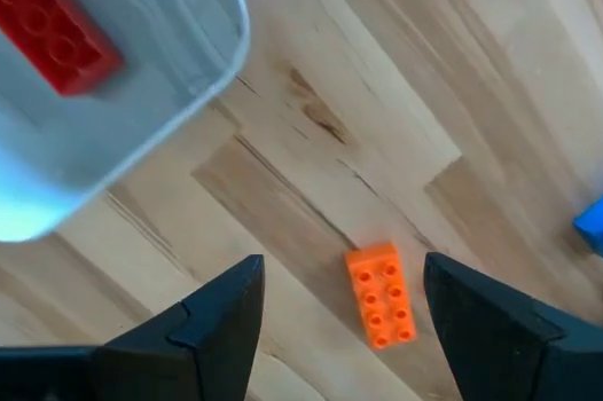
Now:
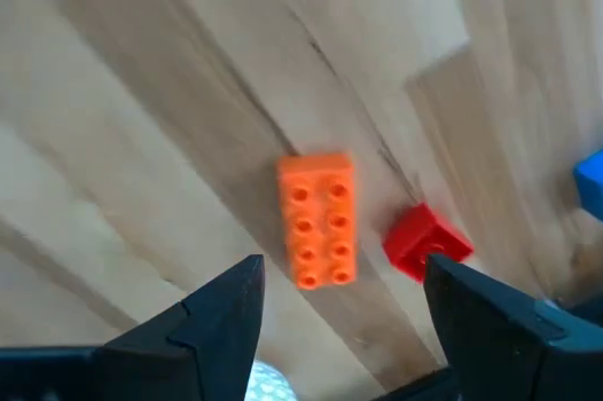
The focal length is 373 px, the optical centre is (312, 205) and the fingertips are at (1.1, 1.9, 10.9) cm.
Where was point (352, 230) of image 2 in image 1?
[406, 297]
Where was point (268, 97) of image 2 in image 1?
[331, 213]
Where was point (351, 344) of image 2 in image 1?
[427, 399]
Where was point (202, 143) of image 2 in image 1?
[291, 250]
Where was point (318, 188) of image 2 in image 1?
[375, 270]
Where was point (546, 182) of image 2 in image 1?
[553, 237]
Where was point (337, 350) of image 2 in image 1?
out of view
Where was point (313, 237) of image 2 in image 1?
[378, 307]
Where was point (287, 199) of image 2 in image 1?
[356, 281]
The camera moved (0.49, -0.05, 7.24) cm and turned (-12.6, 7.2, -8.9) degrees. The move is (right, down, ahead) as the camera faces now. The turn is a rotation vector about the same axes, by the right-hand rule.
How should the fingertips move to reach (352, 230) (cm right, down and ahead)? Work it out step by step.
Match in image 1: (406, 297)
Lens distortion: small
Without the rotation = (406, 297) rotated by (12.6, -7.2, 8.9) degrees = (347, 221)
Disparity in y = 221 - 230 = -9 px, too small to triangulate
Estimated depth: about 17.2 cm
Right of the camera = (x - centre x) * depth / focal length = (352 - 312) * 17.2 / 373 = 1.8 cm
Down from the camera = (y - centre y) * depth / focal length = (230 - 205) * 17.2 / 373 = 1.2 cm
From the fingertips = (right, down, depth) - fingertips = (1.8, 1.2, 17.2) - (1.1, 1.9, 10.9) = (0.7, -0.7, 6.3) cm
Between the fingers? no
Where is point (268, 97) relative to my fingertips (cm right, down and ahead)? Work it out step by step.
Match in image 1: (331, 213)
Lens distortion: small
Without the rotation = (331, 213) rotated by (12.6, -7.2, 8.9) degrees = (289, 129)
Disparity in y = 129 - 97 = 32 px
Pixels from centre = 129 - 205 = -76 px
Depth = (focal length * move down - pixels from centre * move ahead) / disparity = (373 * (-0.05) - (-76) * 7.24) / 32 = (-18.65 - (-550.24)) / 32 = 531.59 / 32 = 16.6 cm
Right of the camera = (x - centre x) * depth / focal length = (268 - 312) * 16.6 / 373 = -2.0 cm
Down from the camera = (y - centre y) * depth / focal length = (97 - 205) * 16.6 / 373 = -4.8 cm
From the fingertips = (right, down, depth) - fingertips = (-2.0, -4.8, 16.6) - (1.1, 1.9, 10.9) = (-3.1, -6.7, 5.7) cm
Between the fingers? no
